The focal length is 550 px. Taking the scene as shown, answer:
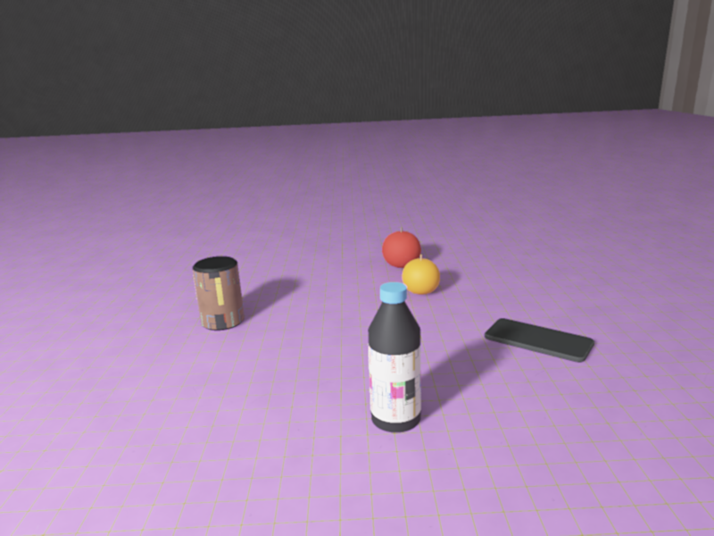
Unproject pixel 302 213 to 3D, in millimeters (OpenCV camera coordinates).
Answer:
(-162, -160, 1618)

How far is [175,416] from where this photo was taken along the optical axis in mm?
694

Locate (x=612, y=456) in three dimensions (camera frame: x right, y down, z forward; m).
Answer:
(0.277, 0.204, 0.594)

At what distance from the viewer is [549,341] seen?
81.9 centimetres

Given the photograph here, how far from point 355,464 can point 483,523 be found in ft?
0.485

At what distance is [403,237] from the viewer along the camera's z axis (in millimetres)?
1125

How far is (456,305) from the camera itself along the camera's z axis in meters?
0.971

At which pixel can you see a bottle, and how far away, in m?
[394, 363], 0.613 m

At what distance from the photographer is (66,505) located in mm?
559

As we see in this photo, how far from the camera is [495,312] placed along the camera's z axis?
0.941m

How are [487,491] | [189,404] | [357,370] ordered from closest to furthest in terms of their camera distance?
[487,491], [189,404], [357,370]

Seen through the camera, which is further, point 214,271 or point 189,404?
point 214,271

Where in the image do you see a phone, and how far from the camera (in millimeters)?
[541,339], 825 millimeters

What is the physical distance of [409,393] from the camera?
63.1 centimetres

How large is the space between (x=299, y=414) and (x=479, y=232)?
2.718ft

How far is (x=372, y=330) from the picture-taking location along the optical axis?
24.40 inches

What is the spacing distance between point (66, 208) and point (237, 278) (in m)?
1.196

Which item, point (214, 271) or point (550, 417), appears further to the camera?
point (214, 271)

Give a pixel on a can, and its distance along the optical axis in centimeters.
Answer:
(219, 292), 89.0 centimeters

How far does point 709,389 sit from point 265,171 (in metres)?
1.882
